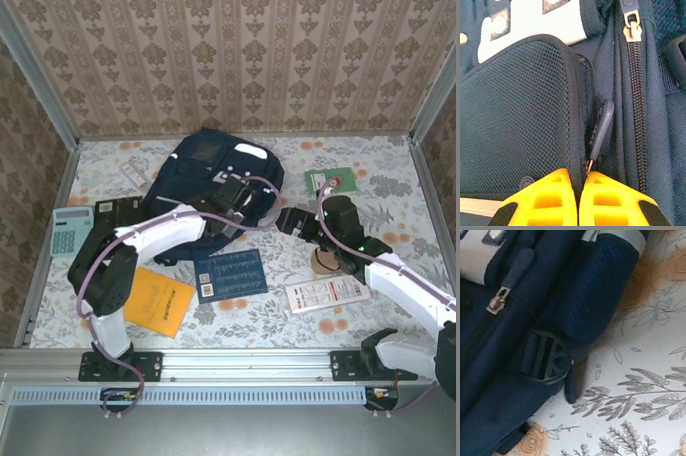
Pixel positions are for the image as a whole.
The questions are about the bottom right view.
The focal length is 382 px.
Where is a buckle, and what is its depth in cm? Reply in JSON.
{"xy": [547, 359], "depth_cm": 24.0}
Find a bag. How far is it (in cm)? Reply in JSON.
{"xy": [487, 348], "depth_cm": 24.4}
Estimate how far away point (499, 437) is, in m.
0.25
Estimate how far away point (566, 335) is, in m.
0.24
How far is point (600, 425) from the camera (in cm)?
26.4
